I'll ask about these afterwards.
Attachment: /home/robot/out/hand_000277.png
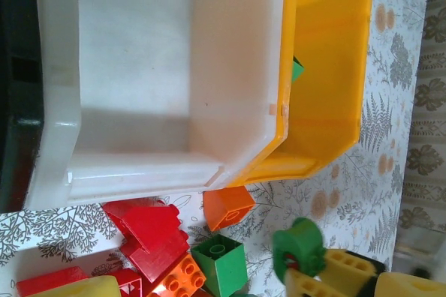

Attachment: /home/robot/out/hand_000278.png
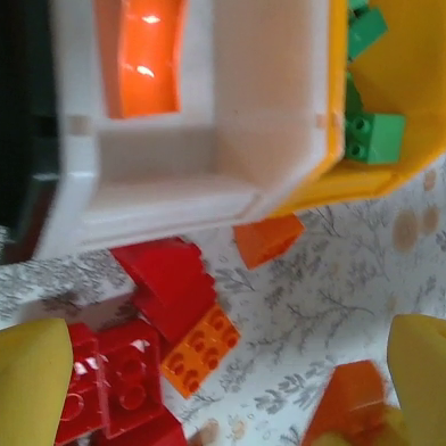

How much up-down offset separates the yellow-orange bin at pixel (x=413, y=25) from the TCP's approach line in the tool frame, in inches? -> 1.3 up
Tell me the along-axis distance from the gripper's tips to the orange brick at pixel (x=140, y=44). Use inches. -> 5.6
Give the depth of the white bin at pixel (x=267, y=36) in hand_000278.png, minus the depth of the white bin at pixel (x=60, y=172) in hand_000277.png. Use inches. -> 3.9
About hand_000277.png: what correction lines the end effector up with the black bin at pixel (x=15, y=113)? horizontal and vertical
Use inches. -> 2.9 left; 2.0 up
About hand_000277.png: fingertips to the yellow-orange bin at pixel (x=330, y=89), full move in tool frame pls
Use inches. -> 3.1 right; 1.1 up; 8.3 forward
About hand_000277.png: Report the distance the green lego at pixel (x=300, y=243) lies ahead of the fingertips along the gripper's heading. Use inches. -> 5.4
